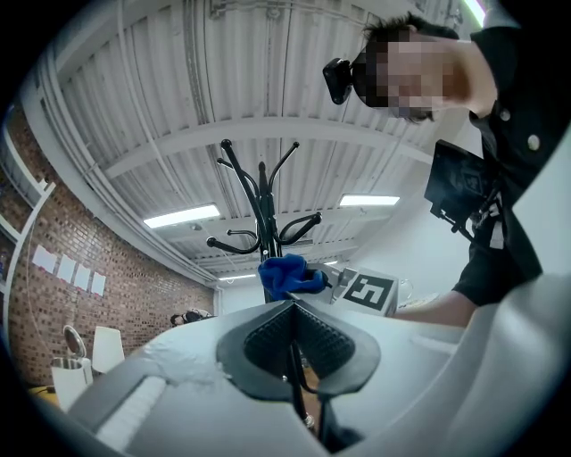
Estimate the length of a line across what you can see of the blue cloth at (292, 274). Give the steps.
True size ≈ 6.1 cm
Edge pixels: (288, 254), (295, 290)
Apparent size = sqrt((295 - 288)^2 + (290 - 254)^2) = 37 px
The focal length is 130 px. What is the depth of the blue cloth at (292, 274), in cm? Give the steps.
Distance from the camera = focal length * true size / apparent size = 130 * 6.1 / 37 = 21.4 cm
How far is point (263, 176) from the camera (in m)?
0.45
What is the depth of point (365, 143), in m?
1.38
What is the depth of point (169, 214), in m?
1.33
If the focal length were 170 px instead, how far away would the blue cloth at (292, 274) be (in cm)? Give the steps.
Distance from the camera = focal length * true size / apparent size = 170 * 6.1 / 37 = 28.0 cm
